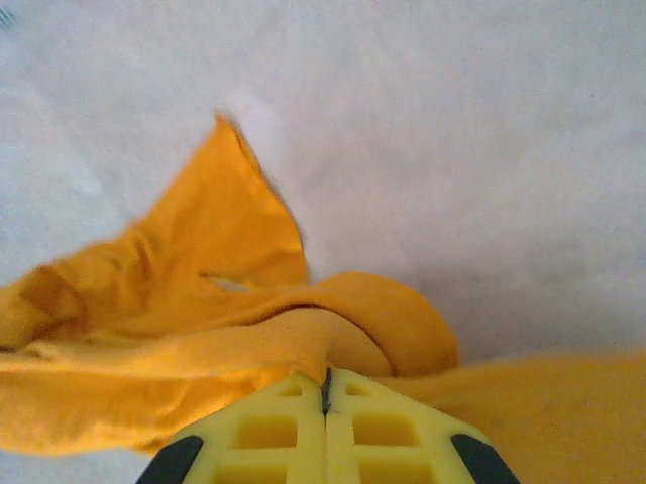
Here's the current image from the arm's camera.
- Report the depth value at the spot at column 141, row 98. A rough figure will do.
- 40 cm
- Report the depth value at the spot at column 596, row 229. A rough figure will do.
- 21 cm
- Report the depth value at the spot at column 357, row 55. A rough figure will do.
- 28 cm
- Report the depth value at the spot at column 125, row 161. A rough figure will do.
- 41 cm
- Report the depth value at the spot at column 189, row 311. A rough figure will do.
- 32 cm
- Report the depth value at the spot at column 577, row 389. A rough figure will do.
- 19 cm
